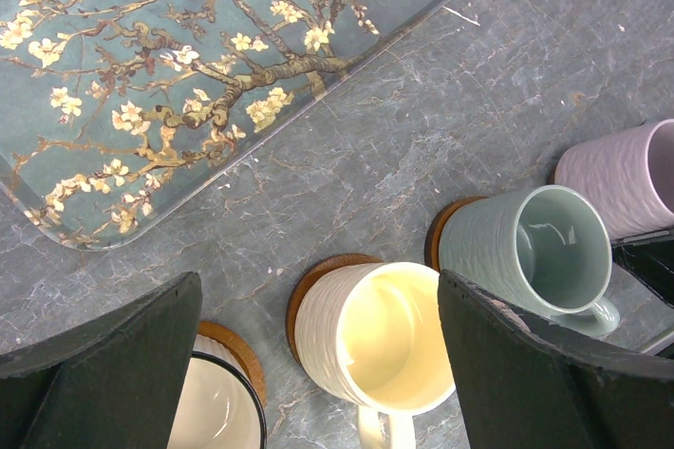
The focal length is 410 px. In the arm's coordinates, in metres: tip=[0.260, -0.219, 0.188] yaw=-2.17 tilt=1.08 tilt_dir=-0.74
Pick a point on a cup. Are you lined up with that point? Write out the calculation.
Cup: at (642, 171)
Going straight down, the gripper lands at: (258, 293)
Error right in the picture ≈ 0.288 m
Error up in the picture ≈ 0.094 m
Picture right, in the arm's axes = (cos(yaw), sin(yaw)) = (cos(-2.17), sin(-2.17)) = (-0.564, -0.826)
Picture up, in the arm's axes = (-sin(yaw), cos(yaw)) = (0.826, -0.564)
Move = error right × picture right + error up × picture up = 0.288 × (-0.564, -0.826) + 0.094 × (0.826, -0.564) = (-0.085, -0.291) m
New position = tip + move = (0.260, -0.219) + (-0.085, -0.291) = (0.175, -0.510) m
Distance to move = √((-0.085)² + (-0.291)²) = 0.303 m
Lined up (within 0.02 m)? 0.303 ≥ 0.02, so no
